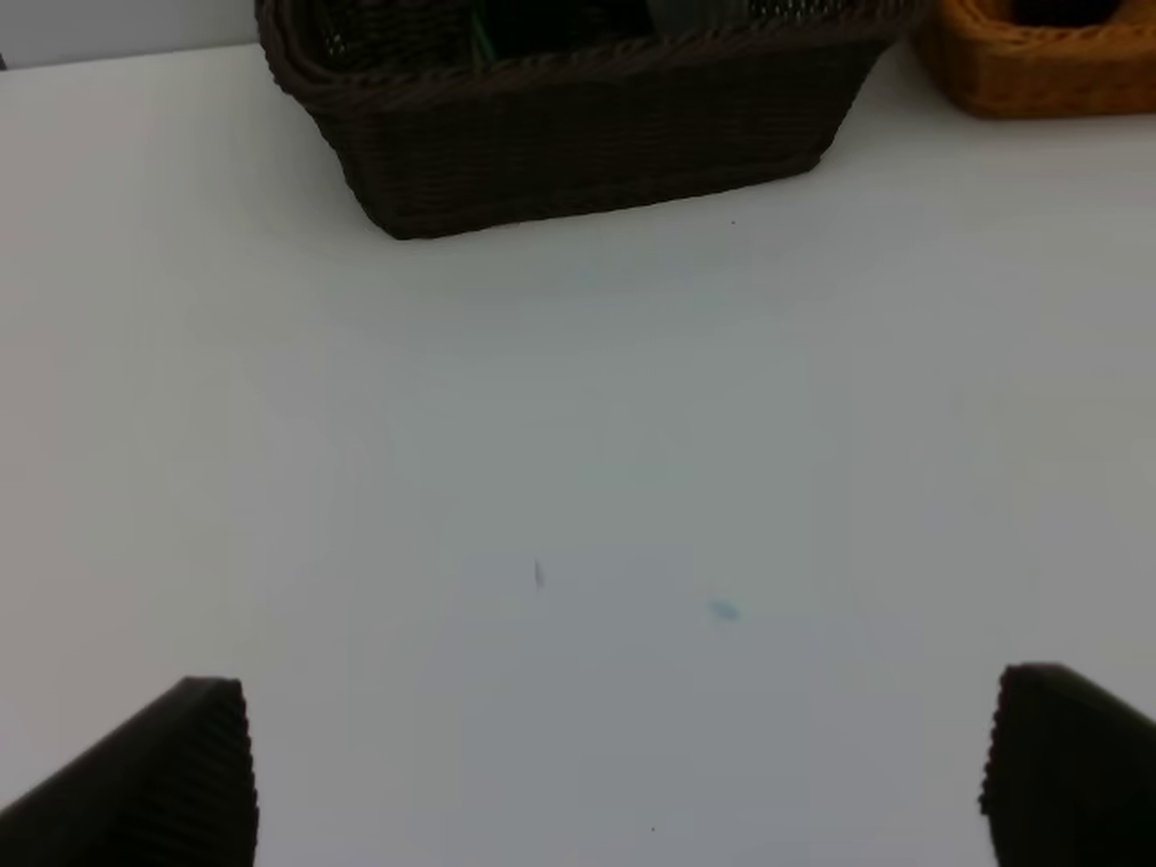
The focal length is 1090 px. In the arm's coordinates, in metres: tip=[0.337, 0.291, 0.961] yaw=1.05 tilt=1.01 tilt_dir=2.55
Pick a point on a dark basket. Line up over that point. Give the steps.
Dark basket: pixel (578, 127)
Spot straight below the gripper: below the picture
Gap right in the picture ≈ 0.018 m
Gap up in the picture ≈ 0.358 m
Picture right, in the arm's axes = (cos(yaw), sin(yaw)) = (cos(1.05), sin(1.05)) = (0.498, 0.867)
Picture up, in the arm's axes = (-sin(yaw), cos(yaw)) = (-0.867, 0.498)
Move = gap right · picture right + gap up · picture up = 0.018 · (0.498, 0.867) + 0.358 · (-0.867, 0.498) = (-0.301, 0.194) m
New position = tip + move = (0.337, 0.291) + (-0.301, 0.194) = (0.036, 0.485) m
Length of the move = √((-0.301)² + 0.194²) = 0.358 m
Lined up already (within 0.02 m)? 0.358 ≥ 0.02, so no
